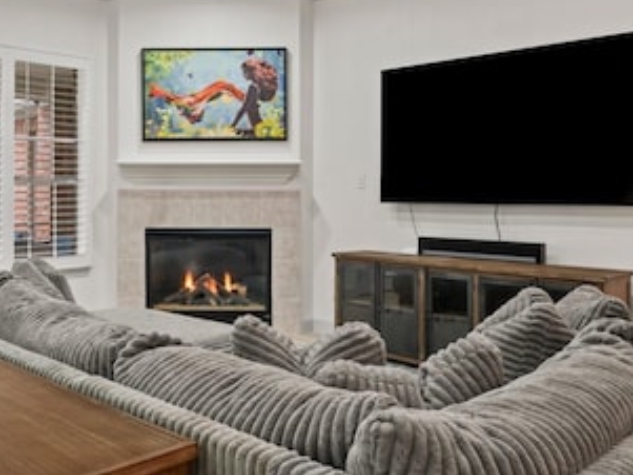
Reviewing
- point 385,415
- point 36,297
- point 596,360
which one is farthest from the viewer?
point 36,297

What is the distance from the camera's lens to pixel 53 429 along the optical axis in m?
1.26

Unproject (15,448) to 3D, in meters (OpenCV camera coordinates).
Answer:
(-0.50, 0.35, 1.15)

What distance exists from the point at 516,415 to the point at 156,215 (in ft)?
15.5

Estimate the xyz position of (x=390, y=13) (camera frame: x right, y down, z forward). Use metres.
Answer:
(0.55, -1.74, 5.54)

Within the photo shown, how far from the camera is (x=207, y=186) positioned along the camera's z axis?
5770 millimetres

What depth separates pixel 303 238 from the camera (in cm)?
588

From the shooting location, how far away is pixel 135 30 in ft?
18.4

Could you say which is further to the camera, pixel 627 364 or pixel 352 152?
pixel 352 152

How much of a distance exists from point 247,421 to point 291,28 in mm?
4888

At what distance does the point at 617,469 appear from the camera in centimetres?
126

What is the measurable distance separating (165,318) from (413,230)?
7.32ft

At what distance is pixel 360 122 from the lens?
5.74m

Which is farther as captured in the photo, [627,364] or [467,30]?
[467,30]

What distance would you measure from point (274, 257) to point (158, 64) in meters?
1.84

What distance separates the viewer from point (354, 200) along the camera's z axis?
19.0 feet

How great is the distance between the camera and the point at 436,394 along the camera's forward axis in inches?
62.4

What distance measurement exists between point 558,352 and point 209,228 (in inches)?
165

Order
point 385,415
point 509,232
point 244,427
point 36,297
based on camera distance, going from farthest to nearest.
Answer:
point 509,232 → point 36,297 → point 244,427 → point 385,415

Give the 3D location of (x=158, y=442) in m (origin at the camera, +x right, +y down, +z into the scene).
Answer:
(-0.27, 0.35, 1.23)

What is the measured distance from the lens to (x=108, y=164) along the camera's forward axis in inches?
224

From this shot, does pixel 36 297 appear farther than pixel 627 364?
Yes

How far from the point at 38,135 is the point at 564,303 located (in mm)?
4279
